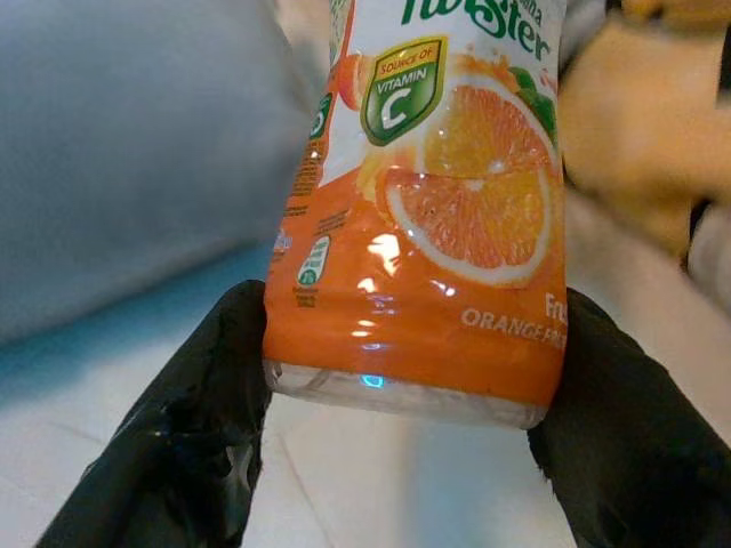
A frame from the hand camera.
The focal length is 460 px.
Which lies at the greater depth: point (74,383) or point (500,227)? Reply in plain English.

It would be point (74,383).

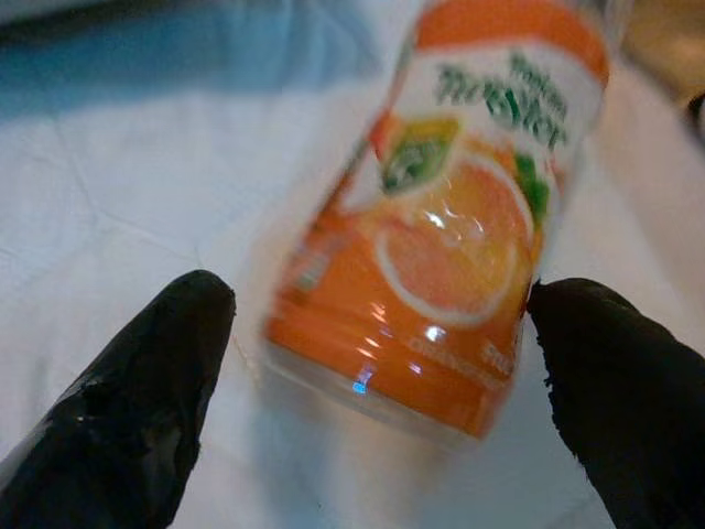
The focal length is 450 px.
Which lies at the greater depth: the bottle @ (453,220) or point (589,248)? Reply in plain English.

It would be point (589,248).

